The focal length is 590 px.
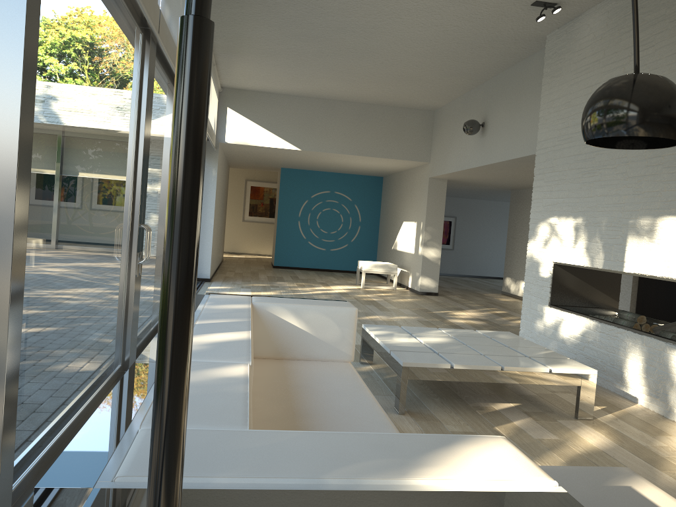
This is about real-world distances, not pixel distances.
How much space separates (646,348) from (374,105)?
6.45 metres

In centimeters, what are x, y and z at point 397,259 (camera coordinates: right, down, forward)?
(115, 27, 1131)

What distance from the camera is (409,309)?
25.9ft

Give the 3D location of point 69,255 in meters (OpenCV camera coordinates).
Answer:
(-1.04, 0.04, 2.27)

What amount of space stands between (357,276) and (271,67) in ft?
14.2

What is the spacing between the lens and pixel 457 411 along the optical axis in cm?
352

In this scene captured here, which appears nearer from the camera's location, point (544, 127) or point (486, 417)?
point (486, 417)

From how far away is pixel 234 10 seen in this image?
224 inches

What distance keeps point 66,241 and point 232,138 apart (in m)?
7.18

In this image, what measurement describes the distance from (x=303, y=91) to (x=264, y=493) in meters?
8.51

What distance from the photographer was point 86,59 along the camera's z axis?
7.55ft

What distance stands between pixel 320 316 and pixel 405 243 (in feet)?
26.4

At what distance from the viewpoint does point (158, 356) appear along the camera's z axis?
42 centimetres

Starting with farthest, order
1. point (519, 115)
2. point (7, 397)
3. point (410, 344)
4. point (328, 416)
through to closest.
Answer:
1. point (519, 115)
2. point (410, 344)
3. point (328, 416)
4. point (7, 397)

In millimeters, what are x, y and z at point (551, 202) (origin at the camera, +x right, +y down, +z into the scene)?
(1960, -400, 5374)

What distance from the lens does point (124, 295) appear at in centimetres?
337

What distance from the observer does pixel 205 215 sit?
9.17 m

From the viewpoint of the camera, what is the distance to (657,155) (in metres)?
3.99

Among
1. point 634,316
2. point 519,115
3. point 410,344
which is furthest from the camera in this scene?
point 519,115

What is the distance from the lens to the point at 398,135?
957 cm

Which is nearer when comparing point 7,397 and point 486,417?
point 7,397

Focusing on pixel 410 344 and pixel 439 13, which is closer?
pixel 410 344

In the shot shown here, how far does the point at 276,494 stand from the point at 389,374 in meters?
3.46
